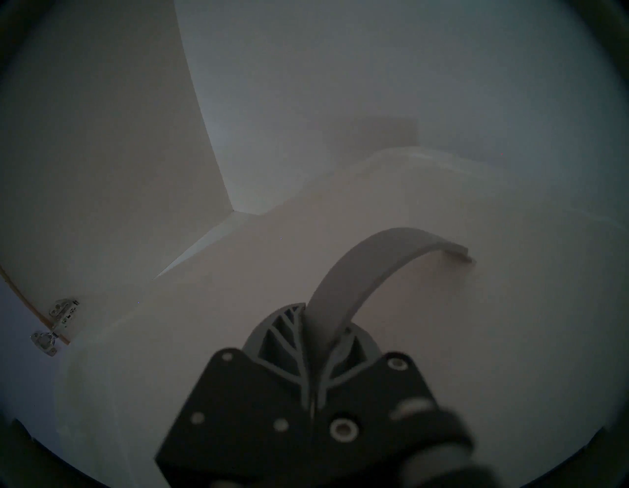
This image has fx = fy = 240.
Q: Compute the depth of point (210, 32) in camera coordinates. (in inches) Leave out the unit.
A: 15.4
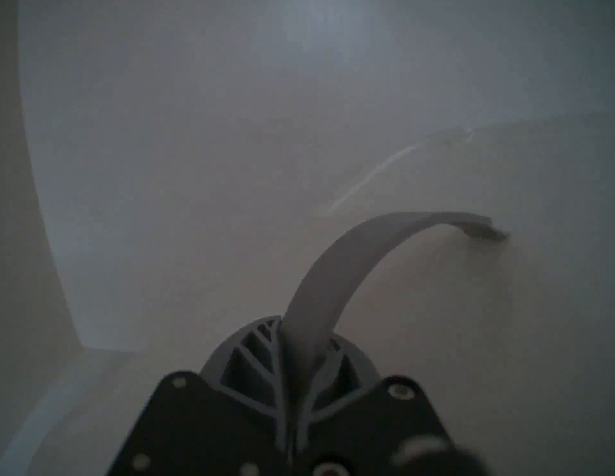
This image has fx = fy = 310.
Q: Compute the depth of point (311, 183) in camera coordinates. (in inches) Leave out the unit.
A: 17.4
